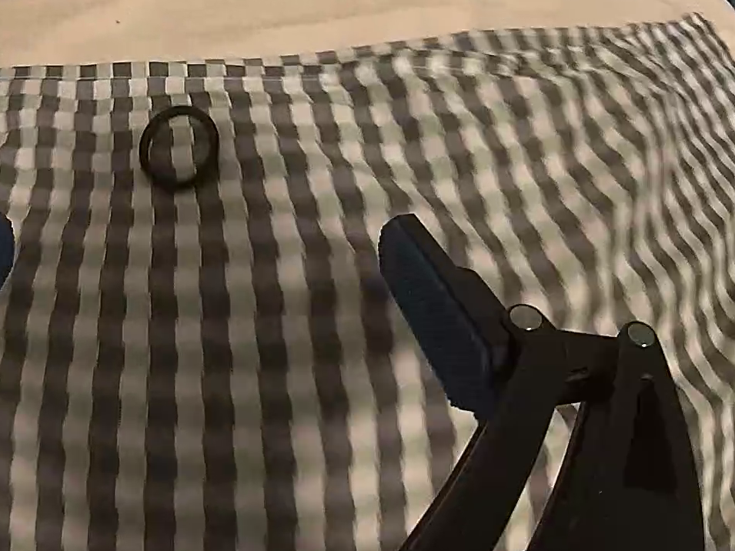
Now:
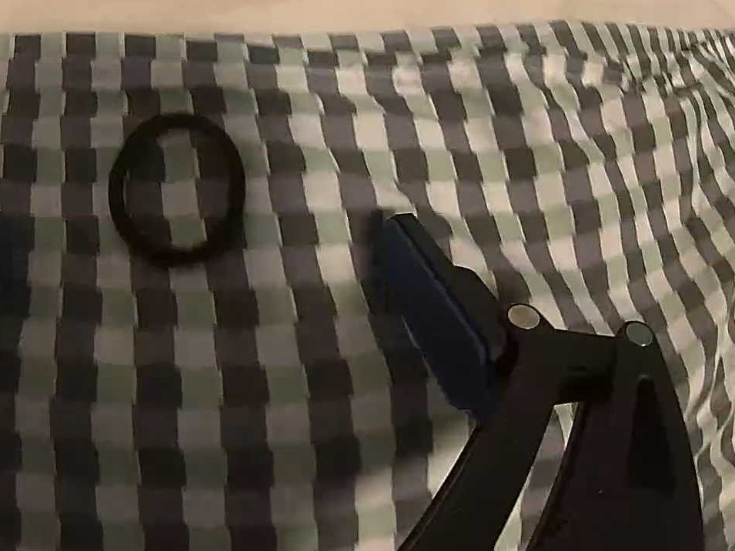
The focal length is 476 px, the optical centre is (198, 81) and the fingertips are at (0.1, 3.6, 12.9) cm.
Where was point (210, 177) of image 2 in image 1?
[200, 143]
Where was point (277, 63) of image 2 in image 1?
[244, 75]
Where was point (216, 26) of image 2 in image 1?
[207, 55]
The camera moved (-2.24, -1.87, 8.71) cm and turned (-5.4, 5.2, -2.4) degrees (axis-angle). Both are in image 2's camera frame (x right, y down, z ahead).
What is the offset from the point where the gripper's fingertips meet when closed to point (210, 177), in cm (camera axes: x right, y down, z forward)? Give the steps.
Same point in image 1: (200, 143)
Lens distortion: small
Without the rotation = (200, 143) rotated by (5.4, -5.2, 2.4) degrees = (155, 97)
Parallax in y = 97 - 177 = -80 px
Pixels from centre = 97 - 81 = 16 px
Depth = (focal length · move down - pixels from centre · move ahead) / parallax = (476 · (-1.87) - 16 · 8.71) / (-80) = (-890.12 - 139.36) / (-80) = -1029.48 / (-80) = 12.9 cm
Right of the camera = (x - centre x) · depth / focal length = (210 - 198) · 12.9 / 476 = 0.3 cm
Down from the camera = (y - centre y) · depth / focal length = (177 - 81) · 12.9 / 476 = 2.6 cm
Offset = (right, down, depth) - fingertips = (0.3, 2.6, 12.9) - (0.1, 3.6, 12.9) = (0.2, -1.0, 0.0) cm
Would closing now pinch that exact spot? yes
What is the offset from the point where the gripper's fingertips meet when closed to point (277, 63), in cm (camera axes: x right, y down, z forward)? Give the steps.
Same point in image 1: (244, 75)
Lens distortion: small
Without the rotation = (244, 75) rotated by (5.4, -5.2, 2.4) degrees = (202, 31)
Parallax in x = 202 - 277 = -75 px
Pixels from centre = 202 - 198 = 4 px
Depth = (focal length · move right - pixels from centre · move ahead) / parallax = (476 · (-2.24) - 4 · 8.71) / (-75) = (-1066.24 - 34.84) / (-75) = -1101.08 / (-75) = 14.7 cm
Right of the camera = (x - centre x) · depth / focal length = (277 - 198) · 14.7 / 476 = 2.4 cm
Down from the camera = (y - centre y) · depth / focal length = (63 - 81) · 14.7 / 476 = -0.6 cm
Offset = (right, down, depth) - fingertips = (2.4, -0.6, 14.7) - (0.1, 3.6, 12.9) = (2.3, -4.2, 1.8) cm
Would closing now pinch that exact spot? no
